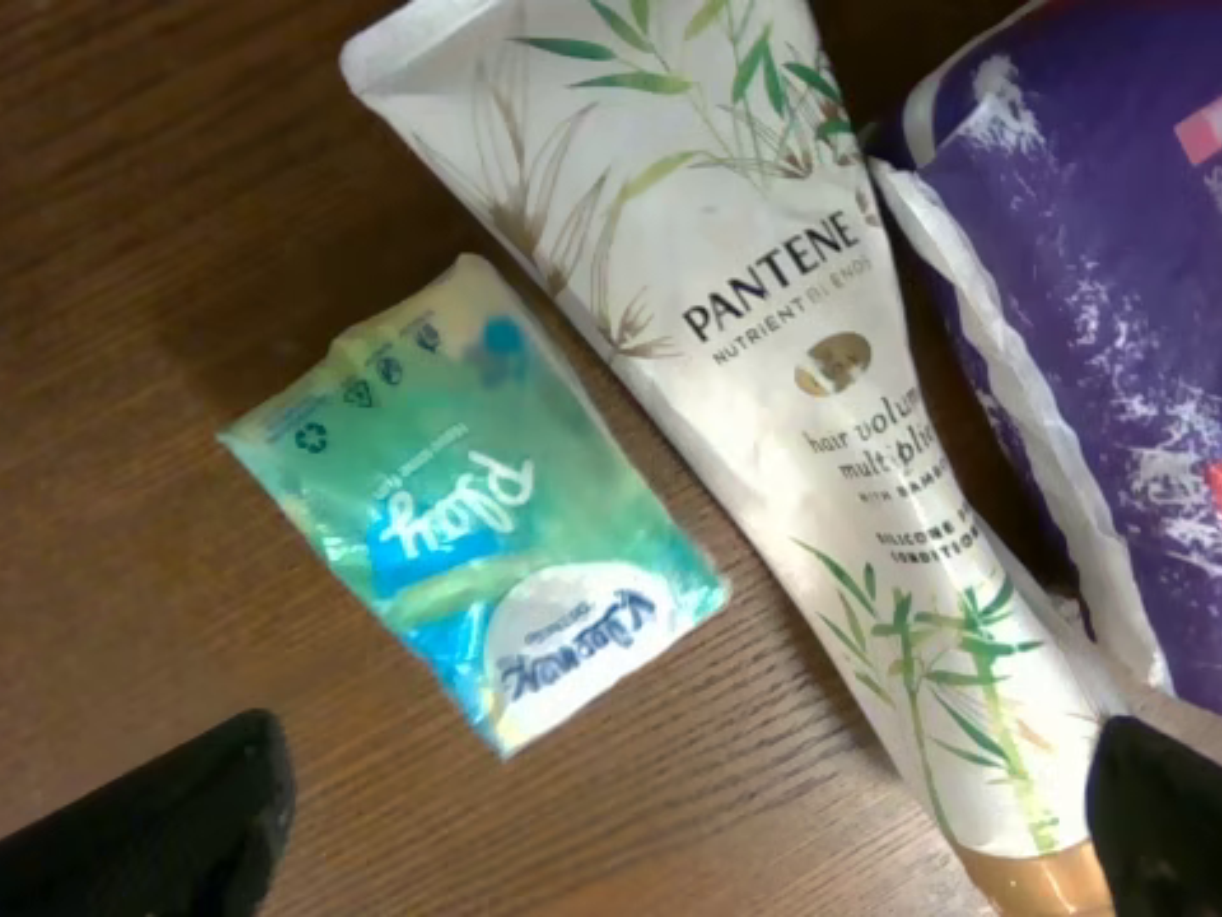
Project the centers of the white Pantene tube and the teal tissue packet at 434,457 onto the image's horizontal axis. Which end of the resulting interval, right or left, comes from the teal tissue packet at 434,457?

Left.

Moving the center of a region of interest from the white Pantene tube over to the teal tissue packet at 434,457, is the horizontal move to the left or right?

Left.

